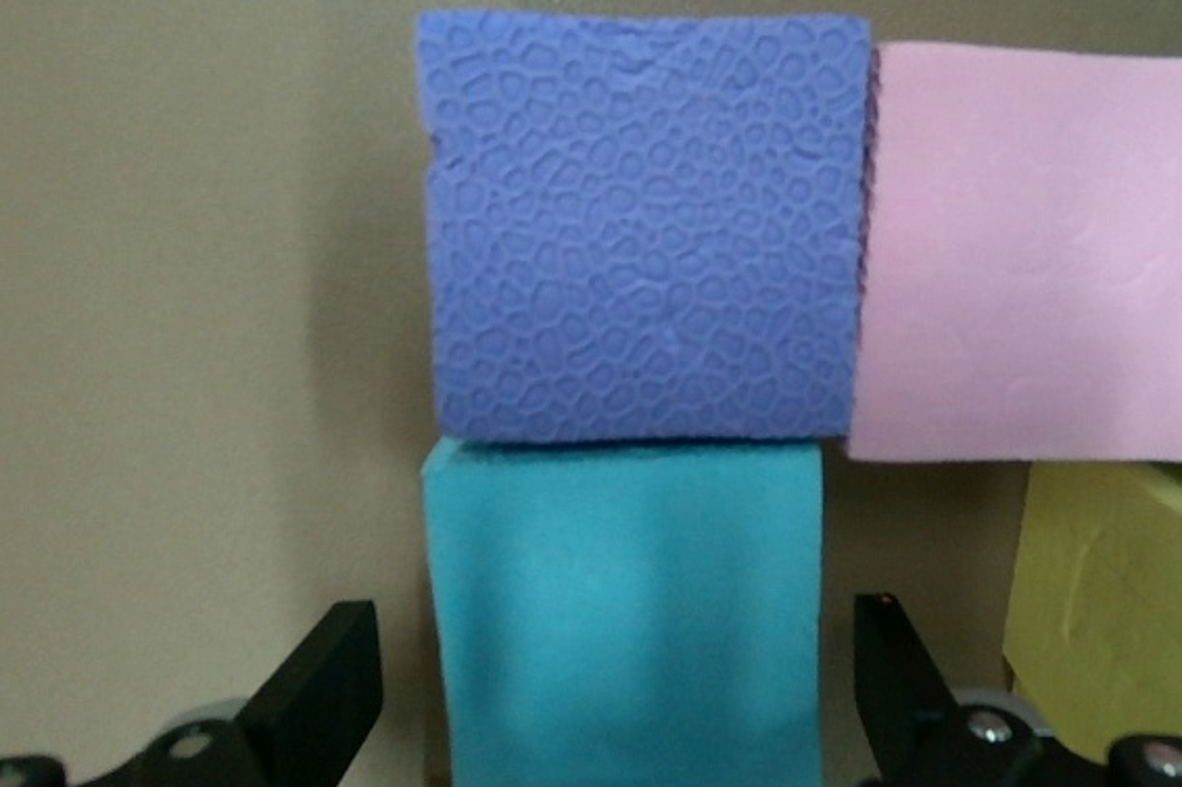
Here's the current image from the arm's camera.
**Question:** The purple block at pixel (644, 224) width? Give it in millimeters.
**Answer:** Maybe 59 millimeters.

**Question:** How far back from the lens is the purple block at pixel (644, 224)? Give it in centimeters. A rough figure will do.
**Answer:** Depth: 11 centimeters.

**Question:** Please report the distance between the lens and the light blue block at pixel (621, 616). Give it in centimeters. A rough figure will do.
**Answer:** The light blue block at pixel (621, 616) sits about 12 centimeters away.

